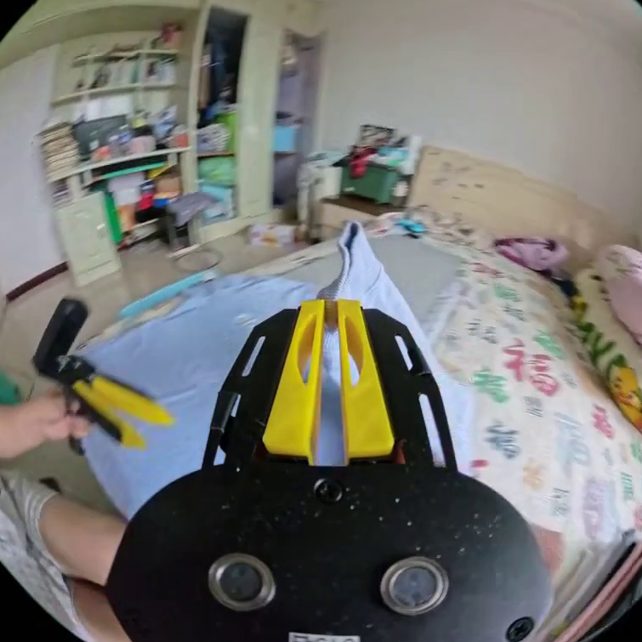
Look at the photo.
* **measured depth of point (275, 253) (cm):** 301
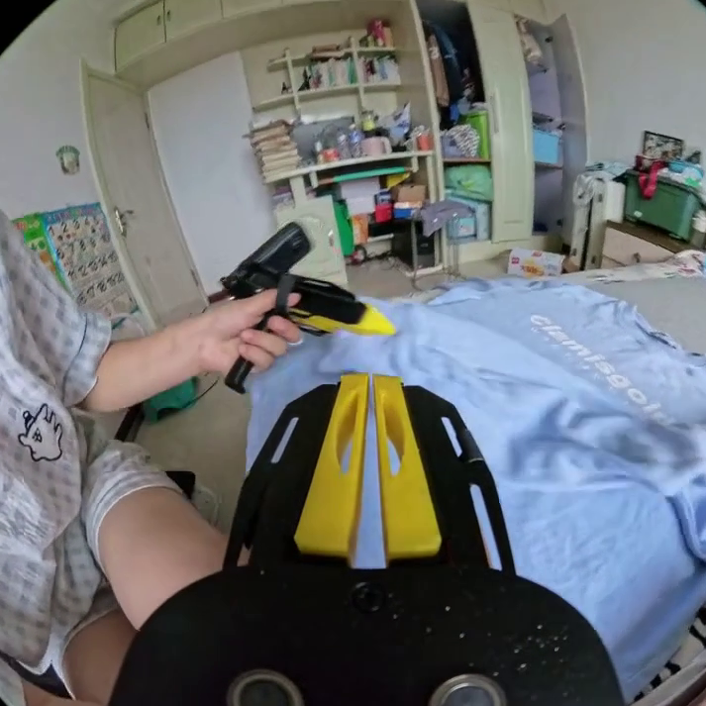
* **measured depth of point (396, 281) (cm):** 317
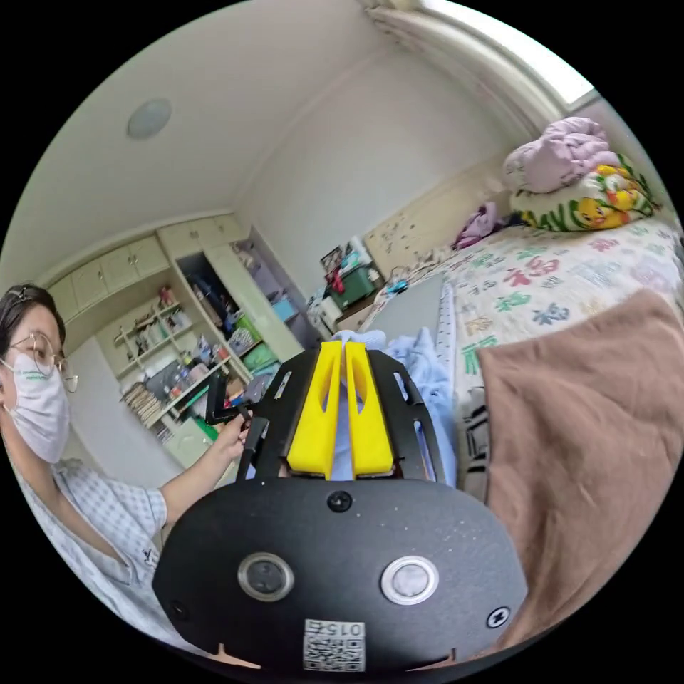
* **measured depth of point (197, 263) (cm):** 329
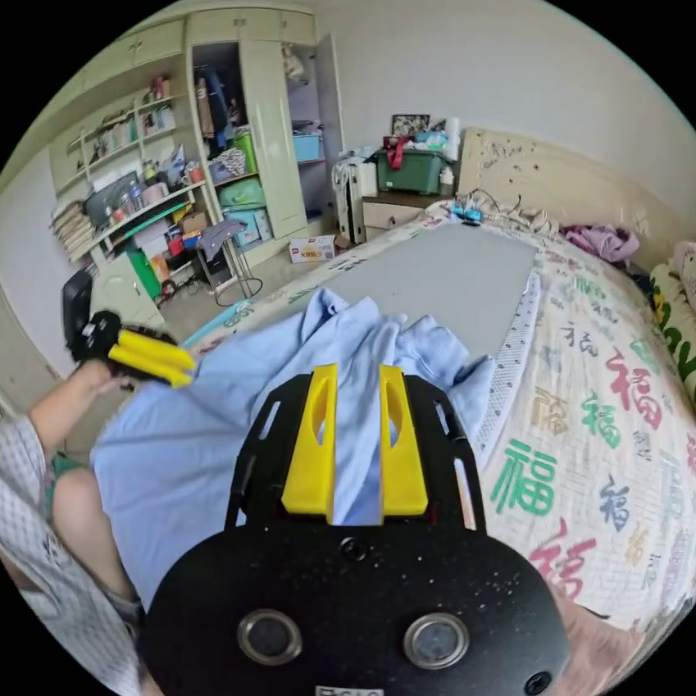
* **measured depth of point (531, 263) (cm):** 104
